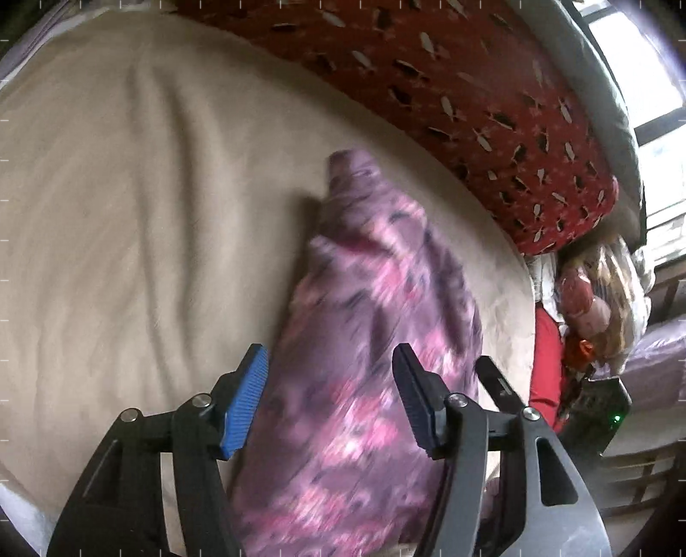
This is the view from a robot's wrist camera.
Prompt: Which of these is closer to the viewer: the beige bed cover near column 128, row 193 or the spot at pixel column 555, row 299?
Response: The beige bed cover near column 128, row 193.

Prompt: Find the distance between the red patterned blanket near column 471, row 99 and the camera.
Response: Approximately 11.3 inches.

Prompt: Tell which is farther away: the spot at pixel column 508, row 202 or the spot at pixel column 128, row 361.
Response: The spot at pixel column 508, row 202.

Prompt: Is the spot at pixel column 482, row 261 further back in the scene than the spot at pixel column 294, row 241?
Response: Yes.

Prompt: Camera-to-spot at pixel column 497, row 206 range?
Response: Approximately 17.8 inches.

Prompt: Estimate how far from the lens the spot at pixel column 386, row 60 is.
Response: Approximately 10.8 inches.

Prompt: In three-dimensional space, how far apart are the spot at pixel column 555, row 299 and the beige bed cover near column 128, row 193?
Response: Approximately 37.7 inches.

